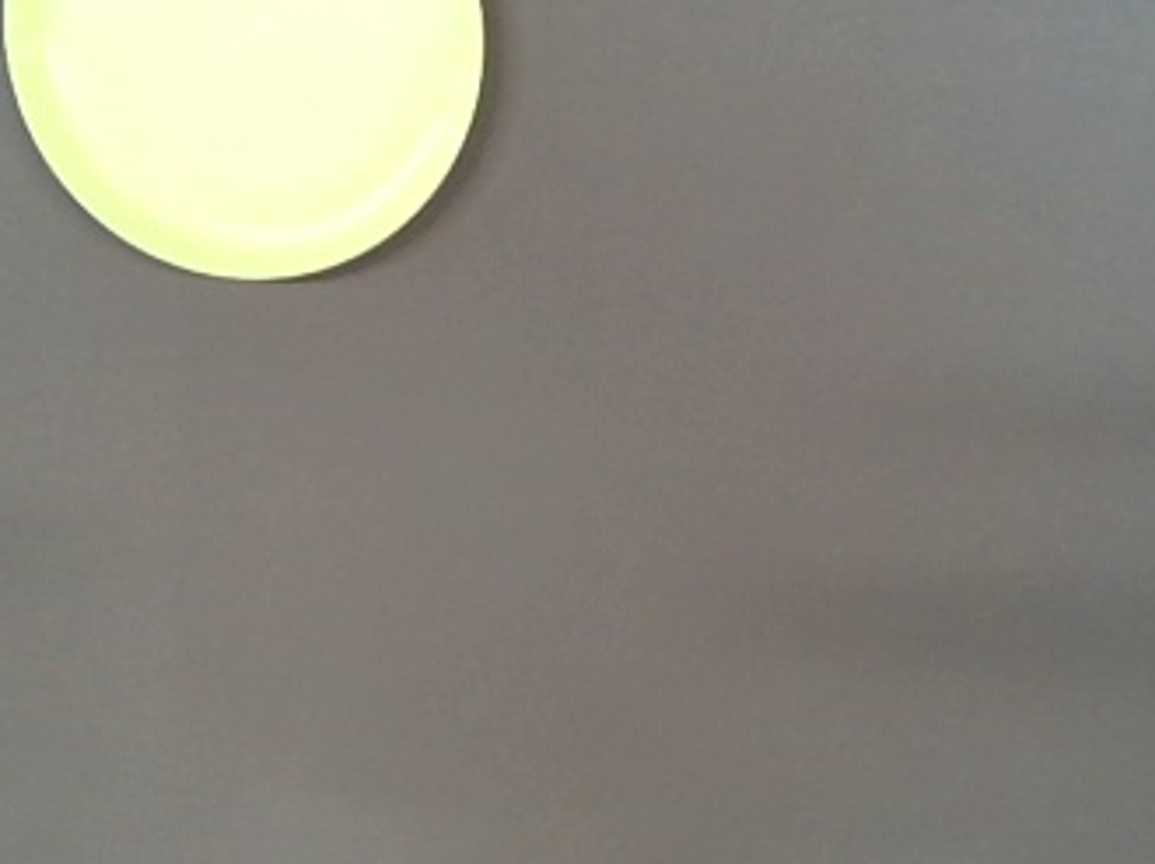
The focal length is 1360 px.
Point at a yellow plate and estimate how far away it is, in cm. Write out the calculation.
Position in the image: (246, 29)
Edge pixels: (5, 29), (484, 29)
Span in the image = 484 - 5 = 479 px
Actual span: about 18.6 cm
Distance from the camera = focal length * actual span / span in the image = 1360 * 18.6 / 479 = 52.8 cm
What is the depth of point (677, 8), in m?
0.529
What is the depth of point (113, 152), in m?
0.544
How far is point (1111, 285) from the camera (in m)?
0.556
